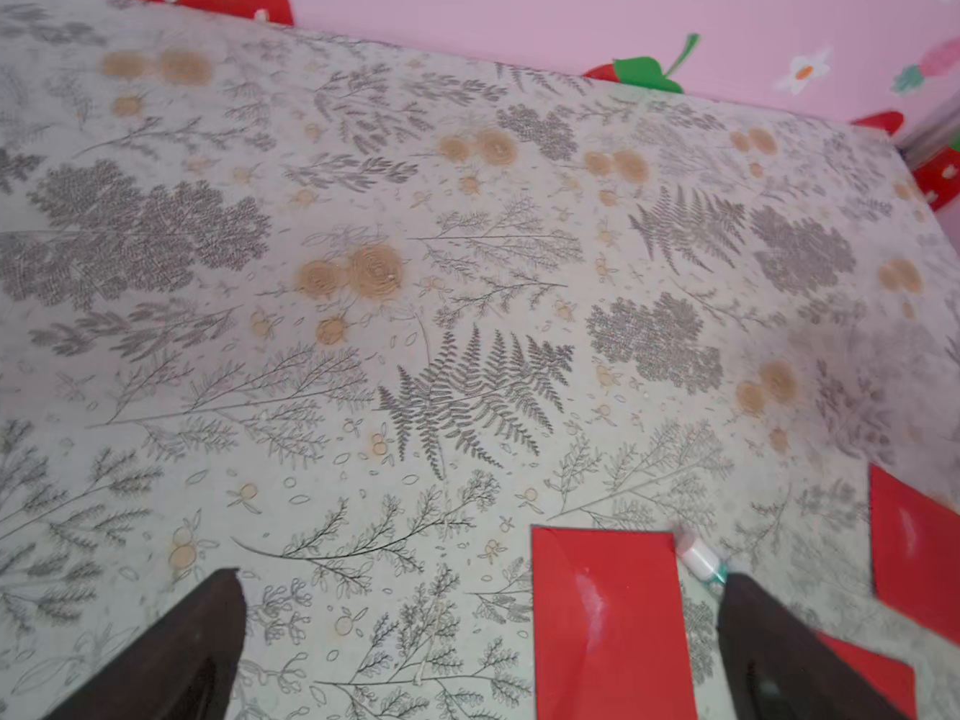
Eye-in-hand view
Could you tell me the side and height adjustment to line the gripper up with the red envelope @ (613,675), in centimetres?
right 7.4 / down 22.8
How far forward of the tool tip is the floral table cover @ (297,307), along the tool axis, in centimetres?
23.6
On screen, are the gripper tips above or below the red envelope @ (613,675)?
above
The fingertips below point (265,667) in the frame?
no
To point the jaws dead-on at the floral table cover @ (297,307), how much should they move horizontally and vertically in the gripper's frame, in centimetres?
left 13.5 / down 5.7
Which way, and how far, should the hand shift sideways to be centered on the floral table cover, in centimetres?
left 13.5
